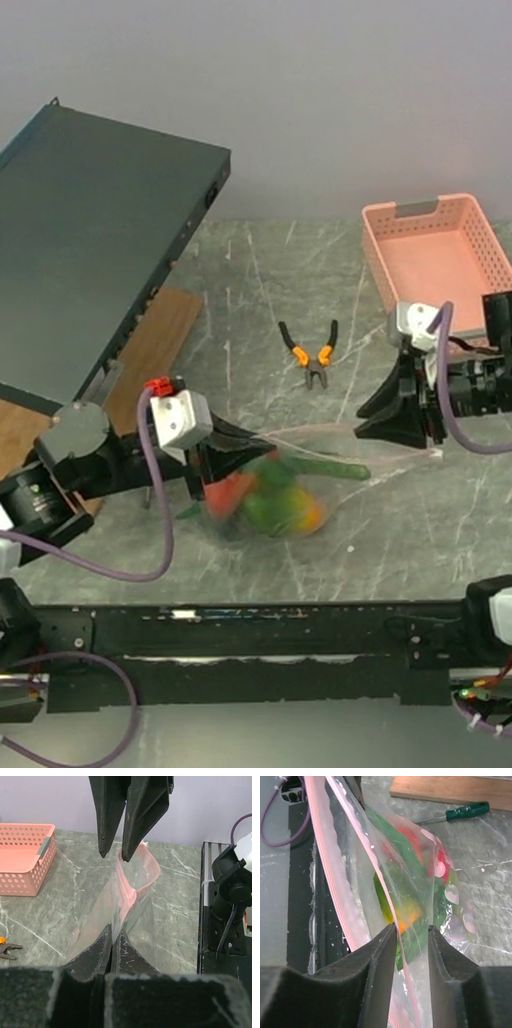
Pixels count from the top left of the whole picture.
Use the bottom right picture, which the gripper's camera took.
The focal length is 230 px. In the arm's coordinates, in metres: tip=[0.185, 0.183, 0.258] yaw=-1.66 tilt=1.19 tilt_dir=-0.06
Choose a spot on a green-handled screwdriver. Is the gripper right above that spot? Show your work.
Green-handled screwdriver: at (466, 812)
Going straight down, the gripper lands at: (430, 957)
Offset right in the picture ≈ 0.077 m
Offset up in the picture ≈ 0.277 m
Picture right, in the arm's axes = (cos(yaw), sin(yaw)) = (cos(-1.66), sin(-1.66)) = (-0.089, -0.996)
Picture up, in the arm's axes = (-sin(yaw), cos(yaw)) = (0.996, -0.089)
Move = offset right × picture right + offset up × picture up = 0.077 × (-0.089, -0.996) + 0.277 × (0.996, -0.089) = (0.269, -0.101) m
Target = tip + move = (0.185, 0.183) + (0.269, -0.101) = (0.454, 0.082) m
Length of the move = √(0.269² + (-0.101)²) = 0.287 m
Lined up (within 0.02 m)? 0.287 ≥ 0.02, so no
